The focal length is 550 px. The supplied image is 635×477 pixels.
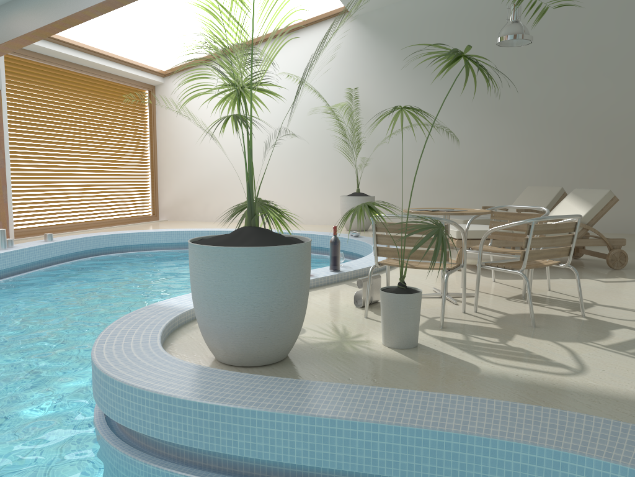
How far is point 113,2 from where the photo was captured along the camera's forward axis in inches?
272

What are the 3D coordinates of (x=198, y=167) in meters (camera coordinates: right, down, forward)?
(-2.65, -1.57, 12.19)

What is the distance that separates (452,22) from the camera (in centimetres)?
1036

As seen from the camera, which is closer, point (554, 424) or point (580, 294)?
point (554, 424)

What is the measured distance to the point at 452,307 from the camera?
4.18 meters

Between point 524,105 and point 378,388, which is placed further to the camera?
point 524,105

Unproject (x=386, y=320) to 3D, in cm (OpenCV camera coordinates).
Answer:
(40, 48, 318)

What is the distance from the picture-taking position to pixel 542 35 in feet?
32.6

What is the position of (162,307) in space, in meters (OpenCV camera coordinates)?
(-1.08, 0.48, 3.83)

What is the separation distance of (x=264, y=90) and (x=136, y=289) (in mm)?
3081

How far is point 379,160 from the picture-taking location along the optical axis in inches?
434

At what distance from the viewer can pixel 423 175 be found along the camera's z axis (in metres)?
10.8

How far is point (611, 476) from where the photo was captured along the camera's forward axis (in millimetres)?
1763

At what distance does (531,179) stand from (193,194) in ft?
23.2

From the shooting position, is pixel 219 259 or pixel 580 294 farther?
pixel 580 294

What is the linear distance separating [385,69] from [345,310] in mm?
7814

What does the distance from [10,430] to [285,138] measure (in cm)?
938

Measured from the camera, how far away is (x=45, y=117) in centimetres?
958

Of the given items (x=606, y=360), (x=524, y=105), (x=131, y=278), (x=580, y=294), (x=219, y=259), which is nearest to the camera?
(x=219, y=259)

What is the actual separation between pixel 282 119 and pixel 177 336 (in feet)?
28.5

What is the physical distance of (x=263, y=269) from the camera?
267 centimetres

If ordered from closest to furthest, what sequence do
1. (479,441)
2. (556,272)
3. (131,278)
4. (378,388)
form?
(479,441)
(378,388)
(556,272)
(131,278)

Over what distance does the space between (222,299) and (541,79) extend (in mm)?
9193
